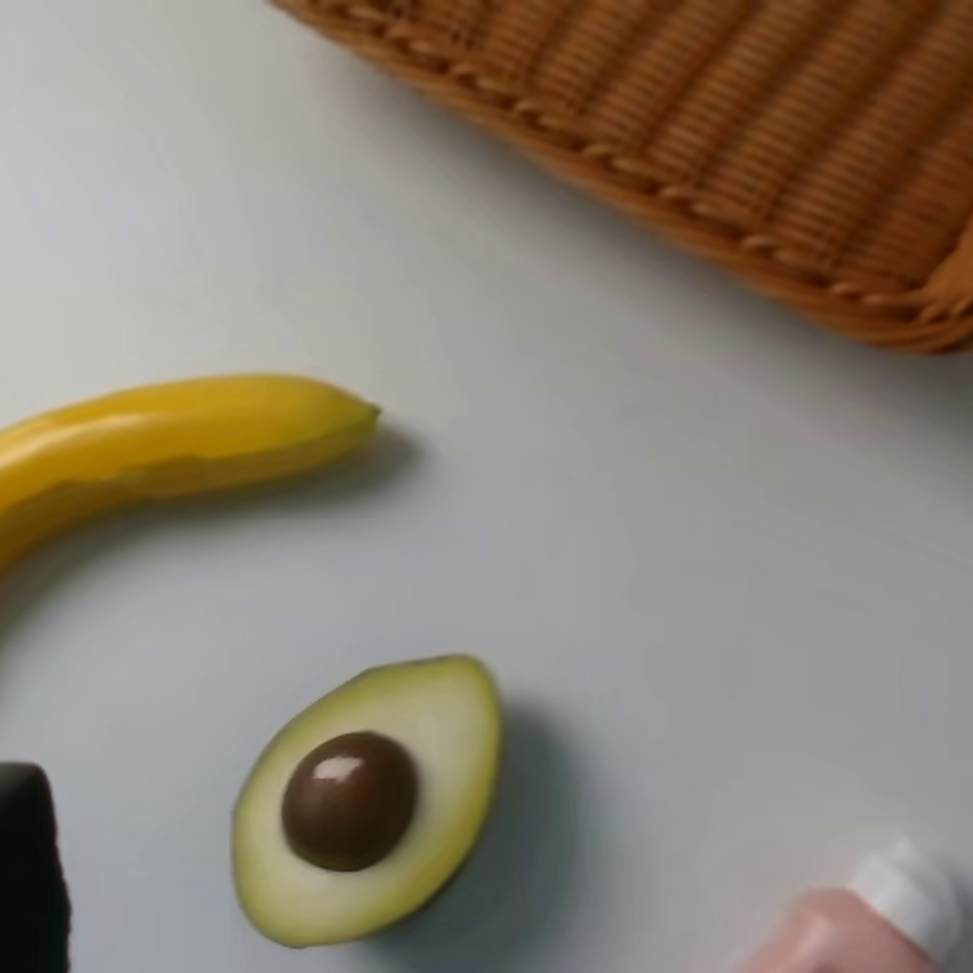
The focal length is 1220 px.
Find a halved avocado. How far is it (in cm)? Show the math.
Location: (371, 801)
Edges: (250, 919), (491, 678)
Size in pixels = √((491 − 250)² + (919 − 678)²) = 341 px
Physical size ≈ 8.9 cm
Distance from the camera = focal length × physical size ÷ size in pixels = 1220 × 8.9 ÷ 341 = 31.8 cm
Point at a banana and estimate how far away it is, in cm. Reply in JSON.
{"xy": [86, 477], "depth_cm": 35.7}
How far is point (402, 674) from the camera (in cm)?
35.0
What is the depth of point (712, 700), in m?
0.356
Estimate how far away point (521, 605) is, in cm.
37.2
